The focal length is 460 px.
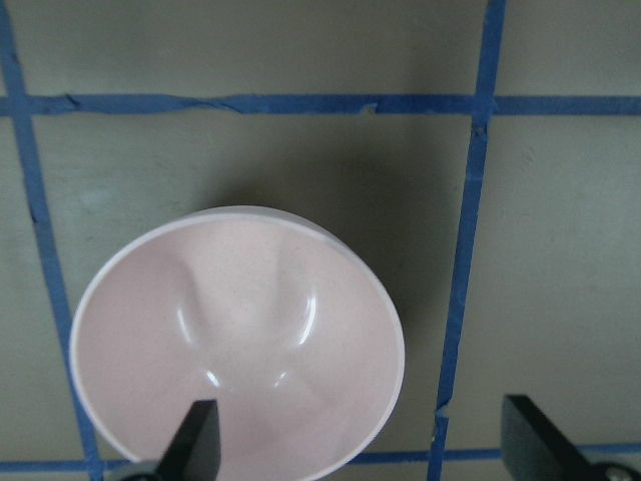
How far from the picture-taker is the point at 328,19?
21.9 cm

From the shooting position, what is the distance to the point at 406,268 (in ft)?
0.88

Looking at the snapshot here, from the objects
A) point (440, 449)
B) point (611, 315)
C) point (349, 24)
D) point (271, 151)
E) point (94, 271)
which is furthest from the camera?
point (440, 449)

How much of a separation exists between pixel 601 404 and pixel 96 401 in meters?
0.31

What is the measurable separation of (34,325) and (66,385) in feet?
0.15

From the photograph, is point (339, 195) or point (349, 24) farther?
point (339, 195)

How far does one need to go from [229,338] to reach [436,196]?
14.6cm

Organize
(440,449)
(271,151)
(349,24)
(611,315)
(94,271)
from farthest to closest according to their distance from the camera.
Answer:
(440,449), (611,315), (94,271), (271,151), (349,24)

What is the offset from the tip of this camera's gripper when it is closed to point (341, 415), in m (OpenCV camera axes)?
(-0.003, 0.036, 0.090)

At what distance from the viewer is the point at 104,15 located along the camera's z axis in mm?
215

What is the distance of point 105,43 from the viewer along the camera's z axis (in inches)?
8.61

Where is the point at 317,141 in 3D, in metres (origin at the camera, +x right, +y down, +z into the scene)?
(-0.004, -0.049, 0.240)

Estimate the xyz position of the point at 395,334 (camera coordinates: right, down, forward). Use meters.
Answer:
(0.030, 0.043, 0.203)

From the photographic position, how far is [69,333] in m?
0.28

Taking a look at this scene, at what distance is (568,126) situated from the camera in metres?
0.24

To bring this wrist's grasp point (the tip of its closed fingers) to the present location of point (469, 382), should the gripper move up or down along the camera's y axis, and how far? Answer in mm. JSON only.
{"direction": "down", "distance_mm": 34}

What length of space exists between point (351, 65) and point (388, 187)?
2.58 inches

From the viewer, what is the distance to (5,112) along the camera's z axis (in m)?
0.23

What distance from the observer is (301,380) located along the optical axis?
0.896ft

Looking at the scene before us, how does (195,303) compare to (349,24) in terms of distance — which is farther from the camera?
(195,303)

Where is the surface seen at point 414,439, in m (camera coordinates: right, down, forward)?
(0.060, 0.138, 0.317)

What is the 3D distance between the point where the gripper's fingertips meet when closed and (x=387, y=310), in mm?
52

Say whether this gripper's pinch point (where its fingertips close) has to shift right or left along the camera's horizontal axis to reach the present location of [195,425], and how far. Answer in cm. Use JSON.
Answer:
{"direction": "left", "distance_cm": 4.7}

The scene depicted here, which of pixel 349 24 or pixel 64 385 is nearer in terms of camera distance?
pixel 349 24

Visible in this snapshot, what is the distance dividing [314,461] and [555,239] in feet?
0.60

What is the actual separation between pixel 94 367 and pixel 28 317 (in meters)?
0.09

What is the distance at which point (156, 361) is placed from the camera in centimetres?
25.2
